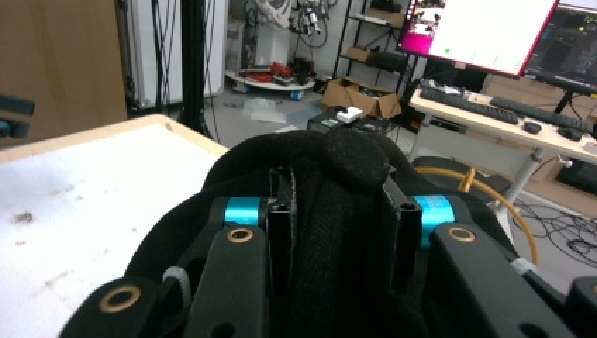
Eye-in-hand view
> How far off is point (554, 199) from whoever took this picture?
2.10 m
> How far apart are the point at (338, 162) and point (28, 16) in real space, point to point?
1.95 m
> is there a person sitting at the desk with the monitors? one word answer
no
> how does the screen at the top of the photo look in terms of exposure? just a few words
very bright, mostly washed out white
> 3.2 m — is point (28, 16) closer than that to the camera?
yes
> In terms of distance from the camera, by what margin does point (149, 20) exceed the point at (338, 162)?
1.68 m
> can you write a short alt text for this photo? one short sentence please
a robot gripper holds a piece of black fabric beside a white table in a cluttered workspace.
